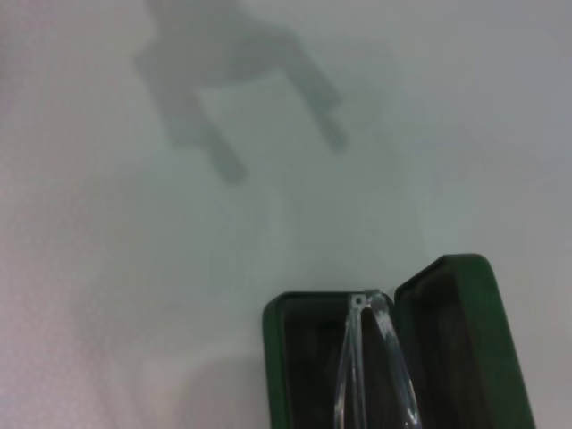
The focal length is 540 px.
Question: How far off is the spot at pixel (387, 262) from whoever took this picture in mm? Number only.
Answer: 288

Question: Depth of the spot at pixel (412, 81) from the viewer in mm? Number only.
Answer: 355

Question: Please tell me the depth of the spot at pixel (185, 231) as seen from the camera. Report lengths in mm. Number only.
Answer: 243

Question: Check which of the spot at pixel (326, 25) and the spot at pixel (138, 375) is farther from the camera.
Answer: spot at pixel (326, 25)

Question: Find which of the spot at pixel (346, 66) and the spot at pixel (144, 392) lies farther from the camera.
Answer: spot at pixel (346, 66)

